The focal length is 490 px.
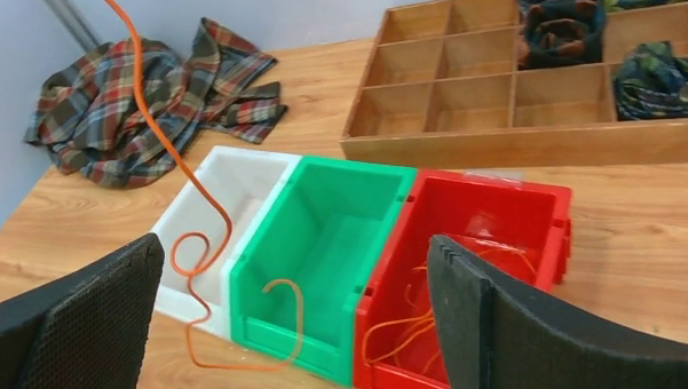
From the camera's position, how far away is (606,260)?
409 millimetres

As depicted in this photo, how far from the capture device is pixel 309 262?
494mm

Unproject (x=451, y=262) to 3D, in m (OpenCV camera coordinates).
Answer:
(0.027, 0.017, 0.127)

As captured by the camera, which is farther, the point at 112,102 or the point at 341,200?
the point at 112,102

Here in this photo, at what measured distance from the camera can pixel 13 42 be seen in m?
0.774

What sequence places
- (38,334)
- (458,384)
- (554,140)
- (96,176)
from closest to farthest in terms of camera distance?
(38,334)
(458,384)
(554,140)
(96,176)

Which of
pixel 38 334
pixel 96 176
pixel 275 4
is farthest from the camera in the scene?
pixel 275 4

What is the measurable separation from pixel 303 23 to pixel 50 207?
475 millimetres

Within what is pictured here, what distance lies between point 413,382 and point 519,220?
156mm

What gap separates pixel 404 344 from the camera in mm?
403

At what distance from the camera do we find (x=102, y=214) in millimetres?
661

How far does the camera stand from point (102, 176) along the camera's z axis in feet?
2.236

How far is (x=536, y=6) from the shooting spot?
53.4cm

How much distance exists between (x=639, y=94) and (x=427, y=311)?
0.859 ft

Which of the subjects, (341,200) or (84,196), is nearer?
(341,200)

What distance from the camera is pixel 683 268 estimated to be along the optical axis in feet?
1.271

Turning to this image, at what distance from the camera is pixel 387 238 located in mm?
389

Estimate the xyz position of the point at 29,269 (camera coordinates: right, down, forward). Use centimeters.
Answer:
(-42.2, 10.1, 63.2)

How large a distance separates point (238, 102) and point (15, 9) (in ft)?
1.424

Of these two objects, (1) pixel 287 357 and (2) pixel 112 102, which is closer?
(1) pixel 287 357

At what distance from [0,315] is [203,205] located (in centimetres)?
45.4

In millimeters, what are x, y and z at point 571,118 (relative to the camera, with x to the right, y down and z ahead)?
(231, -78, 512)

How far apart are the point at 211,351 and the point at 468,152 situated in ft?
1.038
